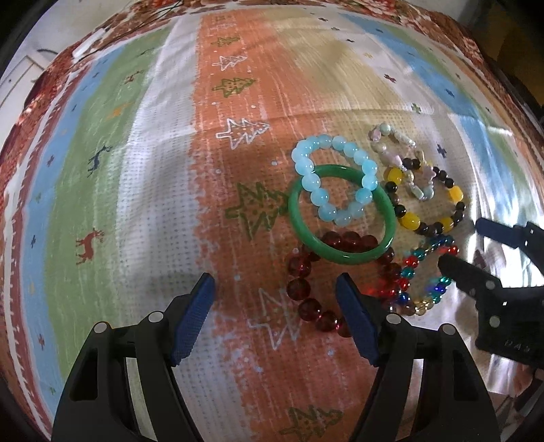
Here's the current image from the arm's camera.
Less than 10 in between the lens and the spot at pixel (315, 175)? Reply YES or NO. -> YES.
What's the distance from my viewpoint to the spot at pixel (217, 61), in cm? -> 18.7 cm.
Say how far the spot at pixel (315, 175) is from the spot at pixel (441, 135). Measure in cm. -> 17.4 cm.
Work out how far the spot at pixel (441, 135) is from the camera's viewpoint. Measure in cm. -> 15.9 cm.
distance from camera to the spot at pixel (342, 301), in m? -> 0.100 m.
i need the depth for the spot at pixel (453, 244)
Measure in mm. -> 124 mm.
